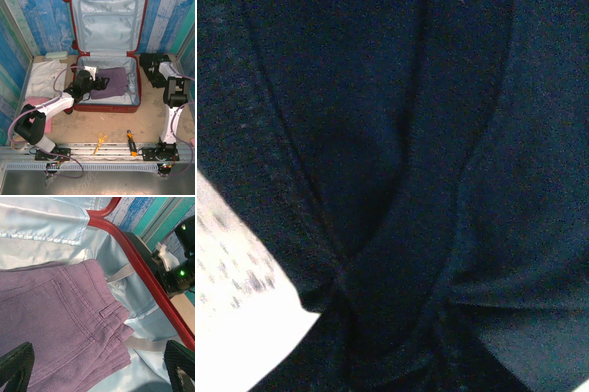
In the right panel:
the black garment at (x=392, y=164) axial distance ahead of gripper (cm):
0.6
